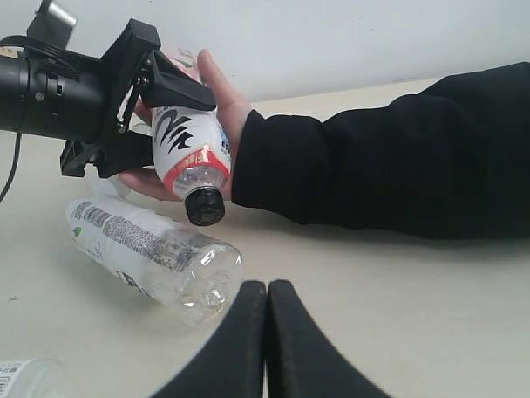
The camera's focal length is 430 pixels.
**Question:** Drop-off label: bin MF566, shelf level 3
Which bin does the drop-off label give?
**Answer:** The label gives bin MF566.

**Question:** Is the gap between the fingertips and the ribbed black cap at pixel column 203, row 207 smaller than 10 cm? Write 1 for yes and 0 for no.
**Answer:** 0

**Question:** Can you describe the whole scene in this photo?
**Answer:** A black robotic gripper and a person's hand in a black sleeve are both holding a red and white bottle with a black cap above a pale tabletop. A clear bottle lies on its side on the table, and part of another clear or white item shows at the lower left. A dark pointed shape rises from the bottom edge of the view.

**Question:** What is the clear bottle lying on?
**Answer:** The pale tabletop

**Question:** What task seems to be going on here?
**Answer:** Handing over a bottle between a person and a robot gripper

